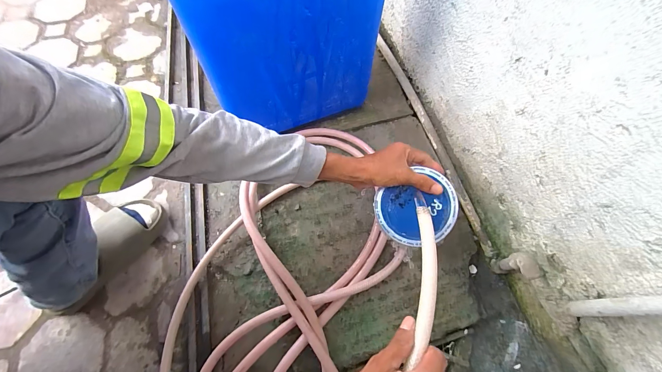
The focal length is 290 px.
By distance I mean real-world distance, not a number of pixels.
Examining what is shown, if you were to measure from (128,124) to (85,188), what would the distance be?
3.42 inches

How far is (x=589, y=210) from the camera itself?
383 mm

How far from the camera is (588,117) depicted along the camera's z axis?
0.356m

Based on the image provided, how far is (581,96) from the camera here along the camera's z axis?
0.356 metres

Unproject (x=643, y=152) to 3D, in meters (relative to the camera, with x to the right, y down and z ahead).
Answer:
(0.331, -0.035, 0.311)

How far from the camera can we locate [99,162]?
0.254 metres

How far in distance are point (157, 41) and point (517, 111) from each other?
3.041 ft

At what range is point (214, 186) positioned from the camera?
0.653 metres

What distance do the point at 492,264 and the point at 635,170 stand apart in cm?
30.7

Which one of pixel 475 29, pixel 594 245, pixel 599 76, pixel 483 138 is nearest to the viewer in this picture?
pixel 599 76

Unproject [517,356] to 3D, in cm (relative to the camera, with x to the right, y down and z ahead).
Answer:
(34.1, 31.1, 53.8)

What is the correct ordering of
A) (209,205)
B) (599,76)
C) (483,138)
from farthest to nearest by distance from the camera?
(209,205) → (483,138) → (599,76)

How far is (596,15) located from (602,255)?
288mm

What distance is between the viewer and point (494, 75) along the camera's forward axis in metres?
0.477

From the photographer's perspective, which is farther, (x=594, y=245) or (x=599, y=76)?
(x=594, y=245)

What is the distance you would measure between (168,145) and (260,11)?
229 mm

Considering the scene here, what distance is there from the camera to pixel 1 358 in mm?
510

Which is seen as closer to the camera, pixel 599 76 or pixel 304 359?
pixel 599 76

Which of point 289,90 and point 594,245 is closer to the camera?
point 594,245

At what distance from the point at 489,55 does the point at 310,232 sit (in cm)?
44.4

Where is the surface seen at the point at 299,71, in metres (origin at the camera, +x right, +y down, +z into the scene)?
(-0.054, -0.198, 0.508)

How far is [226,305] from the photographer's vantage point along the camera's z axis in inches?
22.00

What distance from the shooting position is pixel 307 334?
0.494 metres
